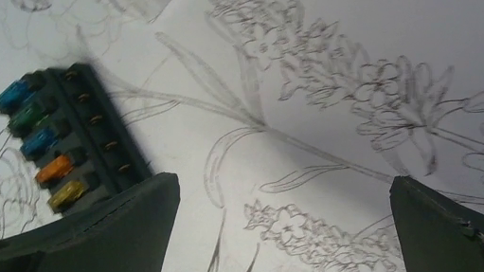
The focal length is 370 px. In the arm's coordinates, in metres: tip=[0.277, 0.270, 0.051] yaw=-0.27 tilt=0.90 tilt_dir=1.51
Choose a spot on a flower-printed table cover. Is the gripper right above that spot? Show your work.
Flower-printed table cover: pixel (342, 50)
Where the gripper would land: (300, 173)
Error right in the image: about 0.022 m
Error up in the image: about 0.060 m
Image right, in the arm's axes = (cos(yaw), sin(yaw)) = (cos(-0.27), sin(-0.27)) = (0.964, -0.267)
Image up, in the arm's axes = (-sin(yaw), cos(yaw)) = (0.267, 0.964)
Move = error right * image right + error up * image up = 0.022 * (0.964, -0.267) + 0.060 * (0.267, 0.964) = (0.037, 0.052) m
Target = tip + move = (0.277, 0.270) + (0.037, 0.052) = (0.314, 0.322) m
Length of the move = sqrt(0.037^2 + 0.052^2) = 0.064 m
Lined up (within 0.02 m)? 0.064 >= 0.02, so no
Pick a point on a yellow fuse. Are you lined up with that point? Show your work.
Yellow fuse: pixel (75, 189)
Where the gripper would land: (300, 173)
Error right in the image: about -0.108 m
Error up in the image: about -0.008 m
Image right, in the arm's axes = (cos(yaw), sin(yaw)) = (cos(-0.27), sin(-0.27)) = (0.964, -0.267)
Image up, in the arm's axes = (-sin(yaw), cos(yaw)) = (0.267, 0.964)
Move = error right * image right + error up * image up = -0.108 * (0.964, -0.267) + (-0.008) * (0.267, 0.964) = (-0.106, 0.021) m
Target = tip + move = (0.277, 0.270) + (-0.106, 0.021) = (0.171, 0.291) m
Length of the move = sqrt((-0.106)^2 + 0.021^2) = 0.108 m
Lined up (within 0.02 m)? 0.108 >= 0.02, so no
